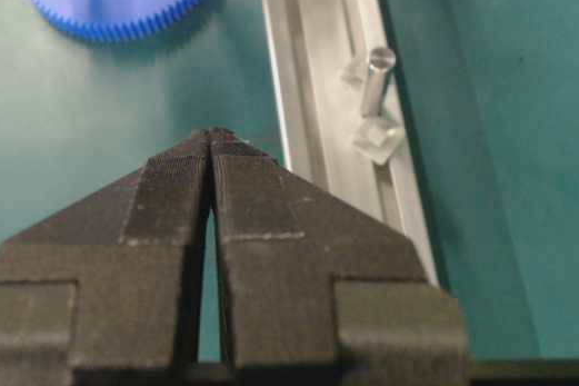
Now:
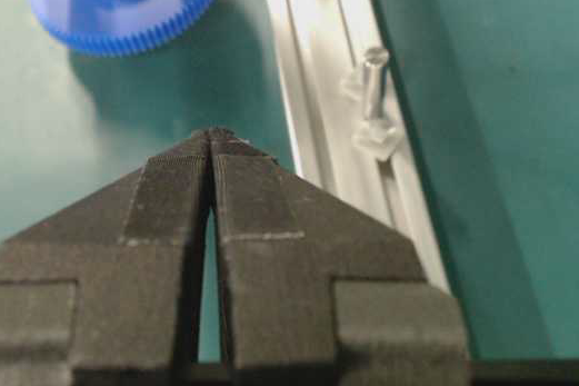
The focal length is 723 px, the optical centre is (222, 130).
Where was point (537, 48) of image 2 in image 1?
[547, 36]
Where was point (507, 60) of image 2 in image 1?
[514, 49]
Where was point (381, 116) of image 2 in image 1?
[381, 115]
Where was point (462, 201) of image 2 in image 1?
[460, 204]
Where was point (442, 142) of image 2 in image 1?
[442, 139]
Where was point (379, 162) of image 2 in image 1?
[376, 166]
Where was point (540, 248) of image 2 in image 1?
[538, 258]
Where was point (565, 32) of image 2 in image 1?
[577, 19]
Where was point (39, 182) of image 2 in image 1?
[11, 167]
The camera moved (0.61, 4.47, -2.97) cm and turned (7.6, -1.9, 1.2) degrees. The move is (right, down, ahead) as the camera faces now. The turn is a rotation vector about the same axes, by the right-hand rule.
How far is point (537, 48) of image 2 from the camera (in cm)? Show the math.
Match in image 1: (547, 36)
Lens distortion: small
Corrected for the turn = (547, 36) rotated by (-7.6, 1.9, -1.2) degrees = (572, 125)
Parallax in y = 125 - 48 = 77 px
Pixels from centre = 125 - 130 = -5 px
Depth = (focal length × move down - pixels from centre × move ahead) / parallax = (723 × 4.47 - (-5) × (-2.97)) / 77 = (3231.81 - 14.85) / 77 = 3216.96 / 77 = 41.8 cm
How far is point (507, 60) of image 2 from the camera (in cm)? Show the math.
Match in image 1: (514, 49)
Lens distortion: small
Corrected for the turn = (514, 49) rotated by (-7.6, 1.9, -1.2) degrees = (539, 138)
Parallax in y = 138 - 60 = 78 px
Pixels from centre = 138 - 130 = 8 px
Depth = (focal length × move down - pixels from centre × move ahead) / parallax = (723 × 4.47 - 8 × (-2.97)) / 78 = (3231.81 - (-23.76)) / 78 = 3255.57 / 78 = 41.7 cm
